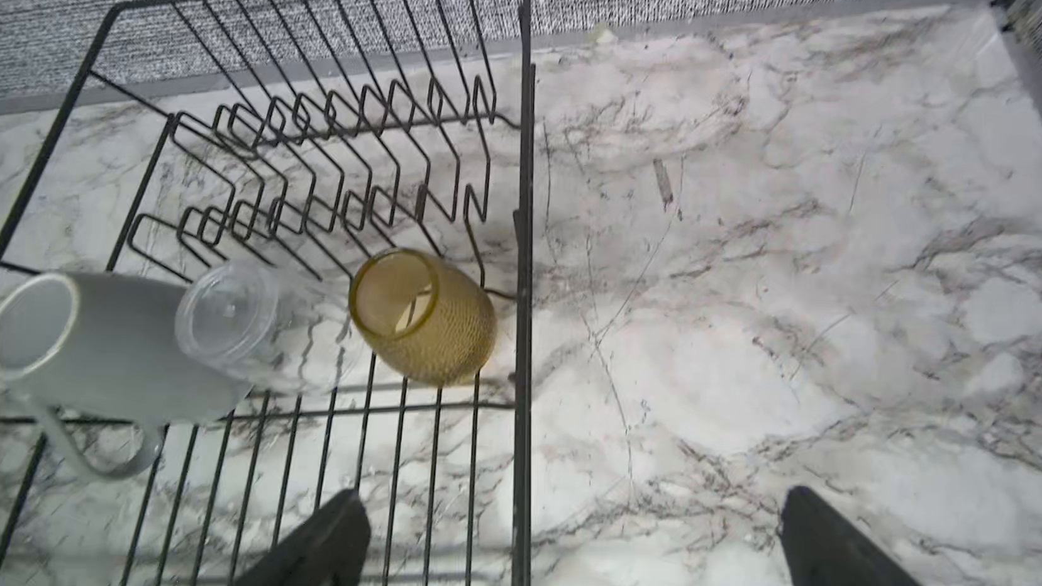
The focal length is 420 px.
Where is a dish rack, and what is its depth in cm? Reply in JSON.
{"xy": [352, 146], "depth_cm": 41.2}
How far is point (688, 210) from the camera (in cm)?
34.3
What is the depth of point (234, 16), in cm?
40.6
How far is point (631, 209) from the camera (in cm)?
35.0
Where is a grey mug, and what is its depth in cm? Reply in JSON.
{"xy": [83, 350], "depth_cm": 21.8}
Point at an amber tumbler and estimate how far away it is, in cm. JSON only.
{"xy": [423, 316], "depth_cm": 21.7}
